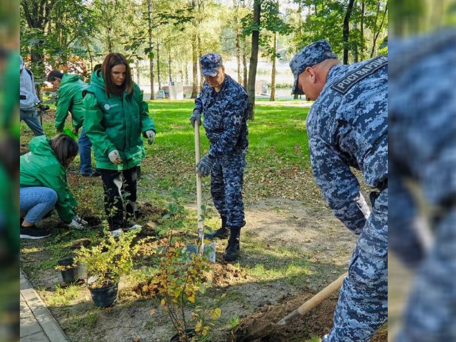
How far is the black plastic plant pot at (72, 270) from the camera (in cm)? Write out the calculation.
Opposite edges: (60, 270), (86, 270)
Real size ≈ 26.0 cm
Apparent size = 86 - 60 = 26 px
Focal length ≈ 410 px
Distance = focal length * real size / apparent size = 410 * 26.0 / 26 = 410.0 cm
